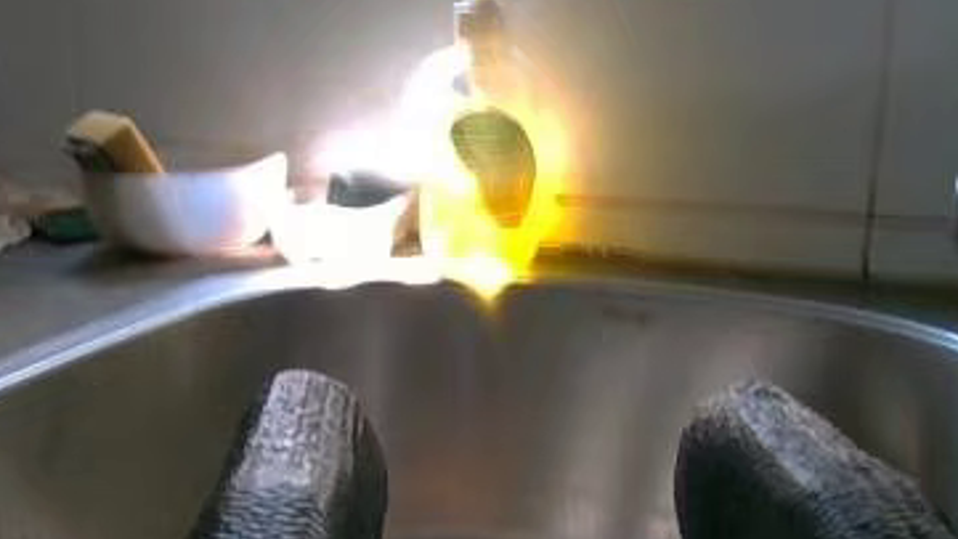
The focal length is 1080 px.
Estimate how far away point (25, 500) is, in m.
0.483
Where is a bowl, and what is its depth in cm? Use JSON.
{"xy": [181, 211], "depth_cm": 67.8}
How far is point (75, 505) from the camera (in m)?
0.509
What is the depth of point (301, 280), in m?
0.641
